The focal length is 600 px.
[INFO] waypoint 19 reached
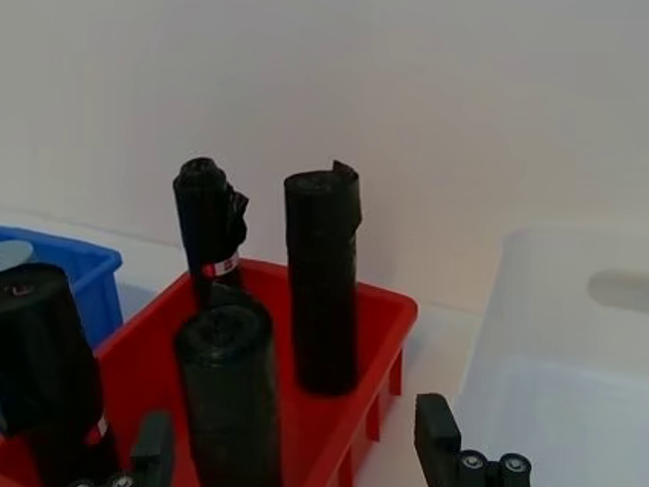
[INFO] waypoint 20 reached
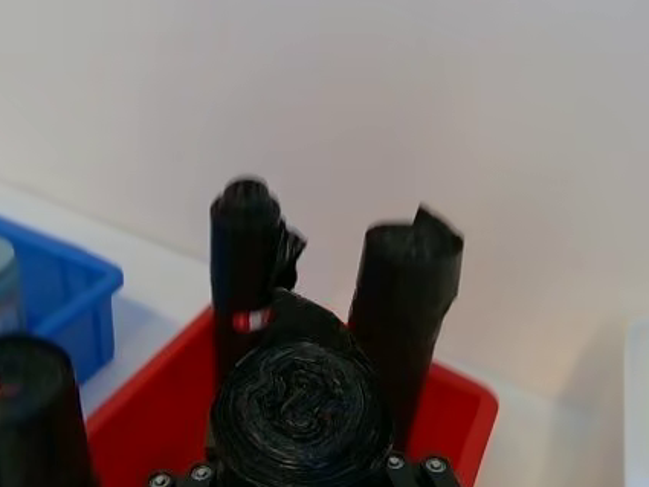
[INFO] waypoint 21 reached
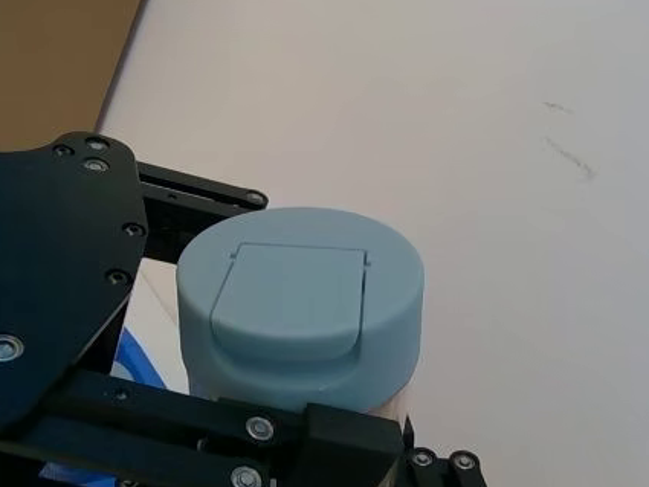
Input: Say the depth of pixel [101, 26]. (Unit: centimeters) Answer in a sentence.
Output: The depth is 69.0 cm.
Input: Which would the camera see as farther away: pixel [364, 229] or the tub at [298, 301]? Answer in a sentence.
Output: The farther one is pixel [364, 229].
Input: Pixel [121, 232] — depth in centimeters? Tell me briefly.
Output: Close to 10.3 cm.
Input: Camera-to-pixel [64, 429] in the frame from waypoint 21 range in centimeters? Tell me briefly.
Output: Looks like 7.9 cm.
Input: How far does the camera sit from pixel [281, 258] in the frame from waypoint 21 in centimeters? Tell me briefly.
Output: Estimated at 11.1 cm.
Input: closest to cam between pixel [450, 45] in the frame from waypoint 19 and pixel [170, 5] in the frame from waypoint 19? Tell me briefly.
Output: Should be pixel [450, 45] in the frame from waypoint 19.
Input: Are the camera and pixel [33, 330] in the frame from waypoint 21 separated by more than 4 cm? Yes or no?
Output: yes
